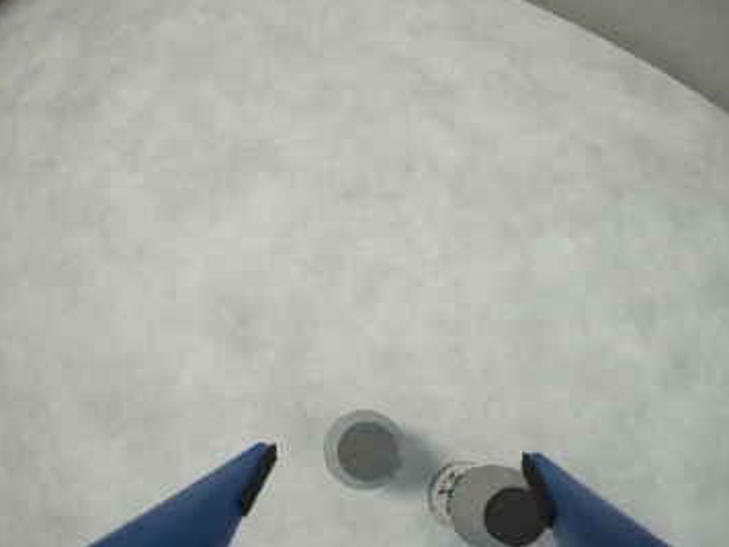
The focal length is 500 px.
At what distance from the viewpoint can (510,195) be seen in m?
0.399

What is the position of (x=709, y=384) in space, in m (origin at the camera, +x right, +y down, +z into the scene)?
(0.300, 0.096, 0.354)

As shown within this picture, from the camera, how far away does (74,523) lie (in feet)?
0.963

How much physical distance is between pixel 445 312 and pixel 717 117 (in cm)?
41.9

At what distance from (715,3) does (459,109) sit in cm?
30.8

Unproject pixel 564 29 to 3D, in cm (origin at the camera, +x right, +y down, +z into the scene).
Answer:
(21.6, -27.3, 47.6)

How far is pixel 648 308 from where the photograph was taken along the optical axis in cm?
37.4

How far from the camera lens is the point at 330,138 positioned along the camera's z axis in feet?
1.332

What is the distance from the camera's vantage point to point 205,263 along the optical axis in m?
0.364

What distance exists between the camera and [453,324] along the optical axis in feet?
1.181

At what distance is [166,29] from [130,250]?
0.242 meters

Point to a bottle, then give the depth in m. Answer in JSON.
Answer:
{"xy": [363, 449], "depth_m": 0.234}

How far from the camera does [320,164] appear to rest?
0.397m

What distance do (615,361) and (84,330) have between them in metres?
0.415

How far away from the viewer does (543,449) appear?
333 mm
